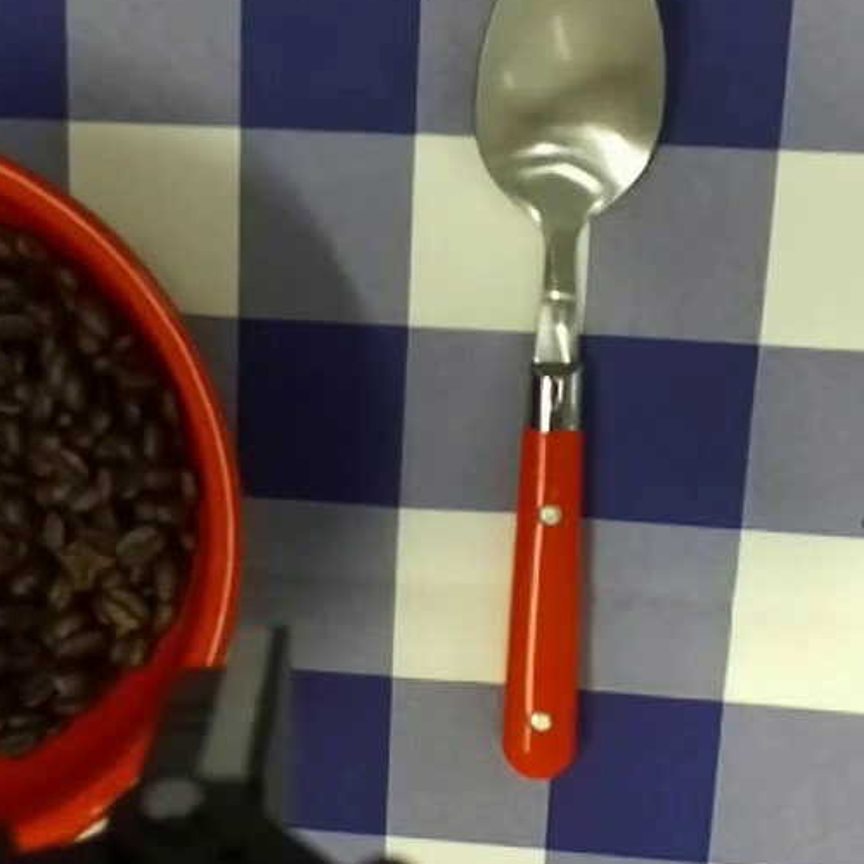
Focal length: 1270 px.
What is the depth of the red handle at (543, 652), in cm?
30.8
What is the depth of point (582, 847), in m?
0.320
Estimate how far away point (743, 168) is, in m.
0.281
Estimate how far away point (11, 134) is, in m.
0.295
